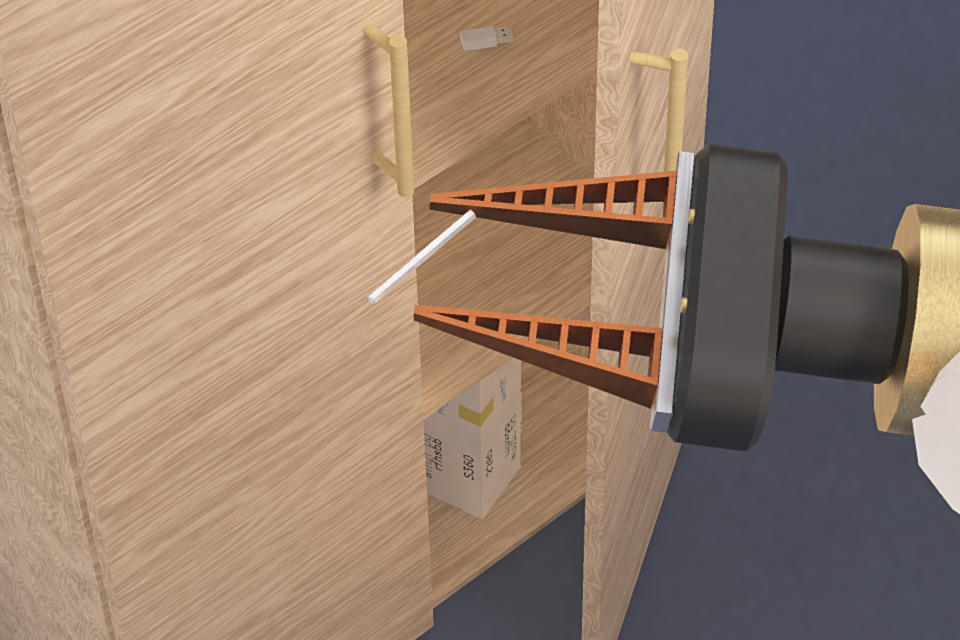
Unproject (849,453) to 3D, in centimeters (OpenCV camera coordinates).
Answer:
(32.3, 11.7, 228.8)

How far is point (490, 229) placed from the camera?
83.15 inches

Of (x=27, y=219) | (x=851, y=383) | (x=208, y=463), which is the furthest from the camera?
(x=851, y=383)

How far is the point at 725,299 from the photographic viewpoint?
2.763 ft

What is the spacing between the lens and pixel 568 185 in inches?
34.78

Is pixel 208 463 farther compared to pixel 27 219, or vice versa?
pixel 208 463

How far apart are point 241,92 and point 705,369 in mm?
799

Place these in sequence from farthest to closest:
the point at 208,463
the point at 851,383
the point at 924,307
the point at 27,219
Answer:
the point at 851,383 → the point at 208,463 → the point at 27,219 → the point at 924,307

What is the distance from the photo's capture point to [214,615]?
1.92 meters

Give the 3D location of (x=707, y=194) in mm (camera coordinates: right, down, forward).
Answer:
(75, -41, 861)

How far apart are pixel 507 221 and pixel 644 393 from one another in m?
0.08

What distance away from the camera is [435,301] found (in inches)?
81.22

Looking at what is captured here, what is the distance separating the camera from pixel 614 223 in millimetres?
879

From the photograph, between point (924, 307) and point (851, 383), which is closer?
point (924, 307)

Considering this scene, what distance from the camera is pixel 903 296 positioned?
0.85 meters

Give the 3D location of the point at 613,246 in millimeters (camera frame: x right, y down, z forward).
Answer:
(87, -48, 1707)

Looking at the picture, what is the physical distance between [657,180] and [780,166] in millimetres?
43

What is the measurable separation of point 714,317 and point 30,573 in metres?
1.20

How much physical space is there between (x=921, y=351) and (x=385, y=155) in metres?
0.92

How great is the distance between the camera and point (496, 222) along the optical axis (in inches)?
83.35

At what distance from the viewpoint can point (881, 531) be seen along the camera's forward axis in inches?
87.91

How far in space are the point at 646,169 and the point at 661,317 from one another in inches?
35.78
